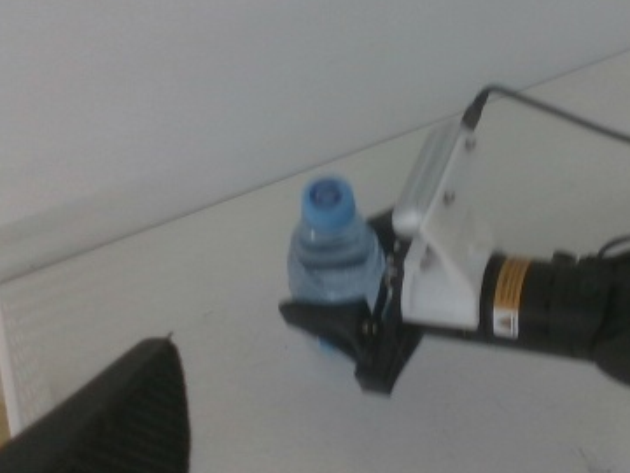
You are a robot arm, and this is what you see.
In this image, is the bottle located at (x=335, y=261) narrower than 4.2 cm?
No.
what is distance of the bottle located at (x=335, y=261) to the camera
(in centimetres)
47.8 cm.
how long the bottle located at (x=335, y=261) is (centimetres)?
7.9 cm.
